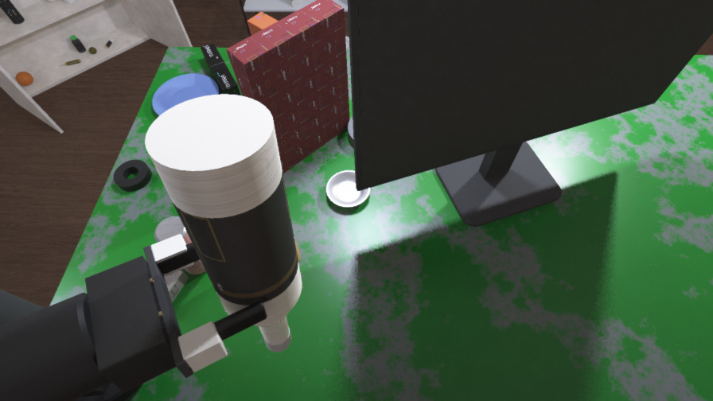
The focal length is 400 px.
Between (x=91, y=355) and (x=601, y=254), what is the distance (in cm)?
79.8

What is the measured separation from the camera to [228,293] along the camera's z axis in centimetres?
32.2

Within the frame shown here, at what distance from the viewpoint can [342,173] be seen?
845 millimetres

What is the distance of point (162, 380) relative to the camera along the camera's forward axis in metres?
0.66

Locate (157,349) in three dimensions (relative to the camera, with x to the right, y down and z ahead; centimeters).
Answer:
(-14.3, 10.8, 29.2)

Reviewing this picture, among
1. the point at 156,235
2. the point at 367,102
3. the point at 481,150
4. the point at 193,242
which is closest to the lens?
the point at 193,242

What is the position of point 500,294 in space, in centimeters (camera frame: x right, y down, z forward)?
(25.5, 16.8, 71.8)

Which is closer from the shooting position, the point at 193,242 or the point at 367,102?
the point at 193,242

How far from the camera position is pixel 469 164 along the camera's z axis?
859 mm

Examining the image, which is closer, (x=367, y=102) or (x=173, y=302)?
(x=367, y=102)

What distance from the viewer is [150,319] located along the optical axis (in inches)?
11.79

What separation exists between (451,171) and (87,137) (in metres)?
1.99

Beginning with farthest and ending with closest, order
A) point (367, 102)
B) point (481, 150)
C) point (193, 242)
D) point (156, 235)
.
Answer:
point (481, 150)
point (156, 235)
point (367, 102)
point (193, 242)

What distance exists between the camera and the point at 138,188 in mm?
853

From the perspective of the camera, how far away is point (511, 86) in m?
0.59

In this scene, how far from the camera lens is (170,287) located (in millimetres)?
708

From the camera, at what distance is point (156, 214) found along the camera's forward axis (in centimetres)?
82.3

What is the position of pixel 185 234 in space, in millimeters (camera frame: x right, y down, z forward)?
(-275, 54, 650)

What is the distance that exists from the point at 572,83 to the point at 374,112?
340 mm

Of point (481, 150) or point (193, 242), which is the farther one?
point (481, 150)

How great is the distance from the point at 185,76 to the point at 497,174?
0.79 m

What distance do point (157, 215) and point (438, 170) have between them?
587mm

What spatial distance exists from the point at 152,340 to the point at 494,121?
1.866 feet
